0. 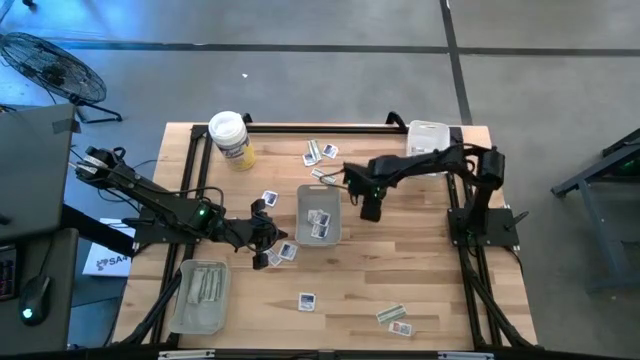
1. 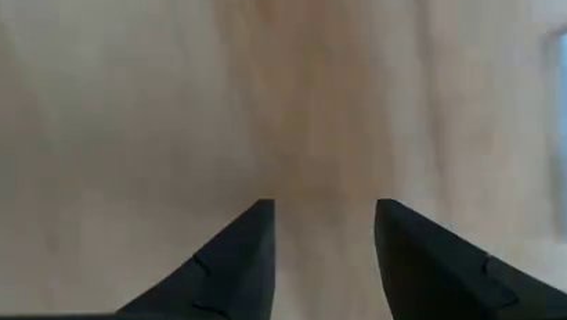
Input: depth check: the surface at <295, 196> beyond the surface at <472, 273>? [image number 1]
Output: yes
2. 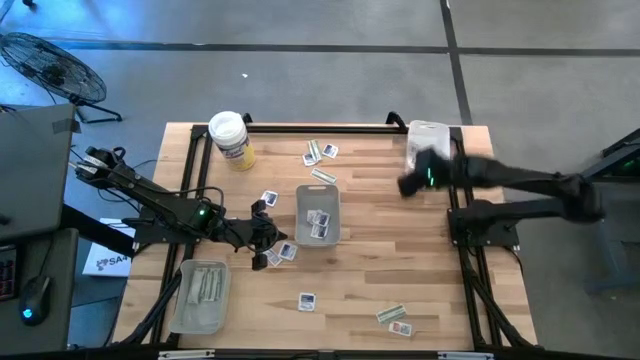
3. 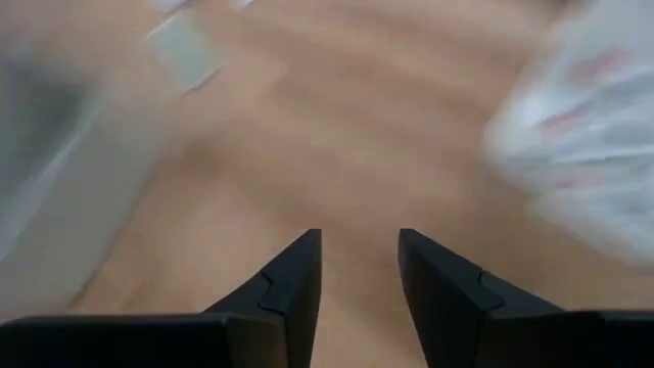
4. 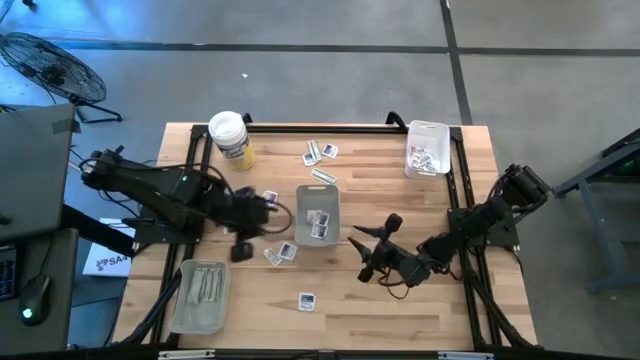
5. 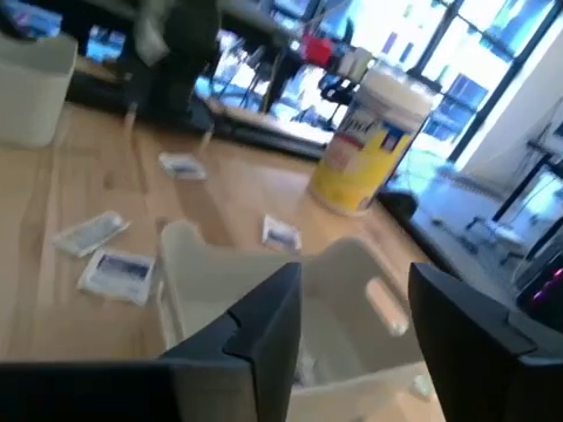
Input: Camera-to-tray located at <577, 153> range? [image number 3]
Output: 225 millimetres
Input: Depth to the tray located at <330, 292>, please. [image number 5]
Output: 380 millimetres
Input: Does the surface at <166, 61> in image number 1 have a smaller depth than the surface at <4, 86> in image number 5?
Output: yes
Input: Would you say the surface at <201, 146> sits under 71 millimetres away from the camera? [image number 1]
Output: no
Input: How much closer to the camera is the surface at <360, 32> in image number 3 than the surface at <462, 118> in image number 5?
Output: 4213 millimetres
